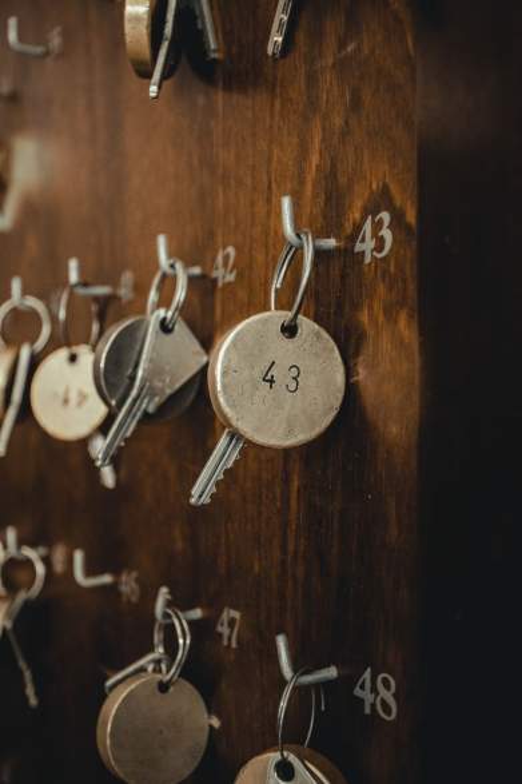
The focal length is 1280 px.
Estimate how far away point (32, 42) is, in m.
0.581
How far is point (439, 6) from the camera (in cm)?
38.5
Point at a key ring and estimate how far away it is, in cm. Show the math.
Location: (303, 275)
Edge pixels: (283, 327), (305, 229)
Size in pixels = √((305 - 283)² + (327 - 229)²) = 100 px
True size ≈ 3.1 cm
Distance from the camera = focal length × true size / size in pixels = 1280 × 3.1 / 100 = 39.7 cm
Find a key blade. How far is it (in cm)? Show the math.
Location: (216, 466)
Edge pixels: (194, 505), (236, 433)
Size in pixels = √((236 - 194)² + (505 - 433)²) = 83 px
True size ≈ 2.5 cm
Distance from the camera = focal length × true size / size in pixels = 1280 × 2.5 / 83 = 38.6 cm
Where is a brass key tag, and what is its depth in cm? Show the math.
Location: (67, 394)
Edge pixels: (64, 346), (70, 440)
Size in pixels = √((70 - 64)² + (440 - 346)²) = 94 px
True size ≈ 3.8 cm
Distance from the camera = focal length × true size / size in pixels = 1280 × 3.8 / 94 = 51.7 cm
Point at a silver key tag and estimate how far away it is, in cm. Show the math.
Location: (128, 357)
Edge pixels: (95, 359), (202, 369)
Size in pixels = √((202 - 95)² + (369 - 359)²) = 107 px
True size ≈ 3.8 cm
Distance from the camera = focal length × true size / size in pixels = 1280 × 3.8 / 107 = 45.5 cm
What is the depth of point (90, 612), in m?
0.553
